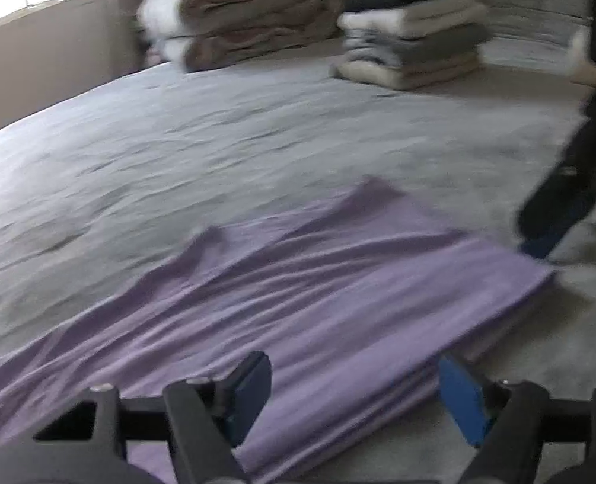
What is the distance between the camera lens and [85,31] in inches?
81.67

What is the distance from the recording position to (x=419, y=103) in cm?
53.0

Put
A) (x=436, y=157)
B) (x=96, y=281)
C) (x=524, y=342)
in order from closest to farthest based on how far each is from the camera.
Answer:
(x=524, y=342) → (x=96, y=281) → (x=436, y=157)

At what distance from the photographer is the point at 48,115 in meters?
1.121

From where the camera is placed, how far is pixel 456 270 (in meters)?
0.227

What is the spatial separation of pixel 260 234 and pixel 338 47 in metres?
0.866

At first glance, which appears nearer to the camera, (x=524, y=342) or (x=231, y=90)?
(x=524, y=342)

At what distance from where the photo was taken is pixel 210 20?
3.403ft

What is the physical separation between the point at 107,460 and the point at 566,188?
8.28 inches

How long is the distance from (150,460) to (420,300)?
0.145 m

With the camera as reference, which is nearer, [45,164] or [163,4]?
[45,164]

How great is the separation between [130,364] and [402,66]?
1.767 ft

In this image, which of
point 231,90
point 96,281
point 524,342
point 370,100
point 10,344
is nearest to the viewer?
point 524,342

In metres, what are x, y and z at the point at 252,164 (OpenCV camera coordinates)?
(-0.045, -0.075, 0.430)

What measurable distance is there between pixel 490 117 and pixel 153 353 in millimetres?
423

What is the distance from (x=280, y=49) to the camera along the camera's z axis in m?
1.126

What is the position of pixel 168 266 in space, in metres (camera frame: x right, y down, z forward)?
(-0.081, 0.015, 0.271)

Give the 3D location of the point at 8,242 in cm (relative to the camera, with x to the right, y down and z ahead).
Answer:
(-30.2, -0.2, 39.0)

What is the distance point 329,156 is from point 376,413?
0.938ft

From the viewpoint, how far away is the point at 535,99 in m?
0.492

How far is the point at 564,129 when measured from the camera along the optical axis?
1.276 ft

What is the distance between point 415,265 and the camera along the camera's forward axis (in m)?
0.239

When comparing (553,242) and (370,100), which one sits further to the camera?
(370,100)
